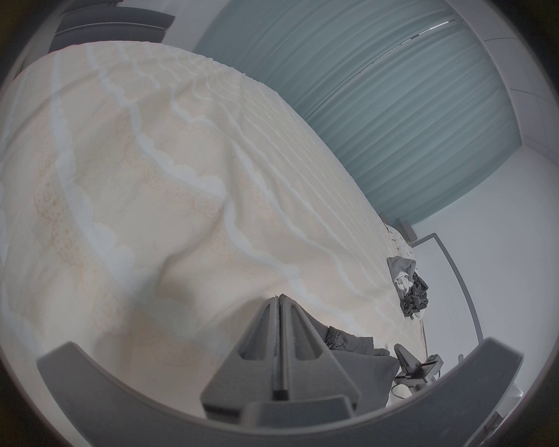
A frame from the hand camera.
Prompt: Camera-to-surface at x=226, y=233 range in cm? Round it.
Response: 11

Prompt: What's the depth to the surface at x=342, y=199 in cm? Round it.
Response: 46

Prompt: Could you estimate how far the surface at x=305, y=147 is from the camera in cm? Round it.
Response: 48

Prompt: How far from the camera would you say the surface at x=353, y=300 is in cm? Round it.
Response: 20

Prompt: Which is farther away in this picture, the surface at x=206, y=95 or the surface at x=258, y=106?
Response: surface at x=258, y=106

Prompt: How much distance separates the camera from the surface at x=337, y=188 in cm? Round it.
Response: 49

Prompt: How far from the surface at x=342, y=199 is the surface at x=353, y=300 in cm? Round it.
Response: 34

